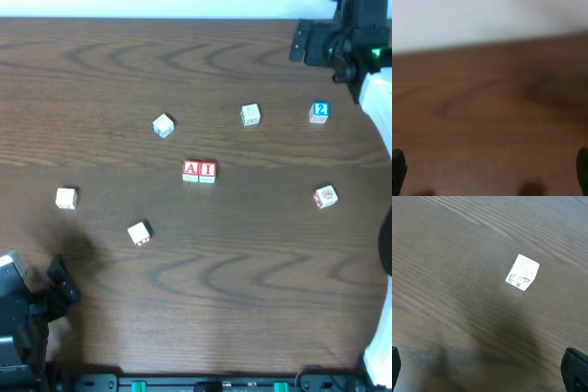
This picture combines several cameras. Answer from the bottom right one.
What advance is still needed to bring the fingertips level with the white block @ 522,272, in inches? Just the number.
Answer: 5.4
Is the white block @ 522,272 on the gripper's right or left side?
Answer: right
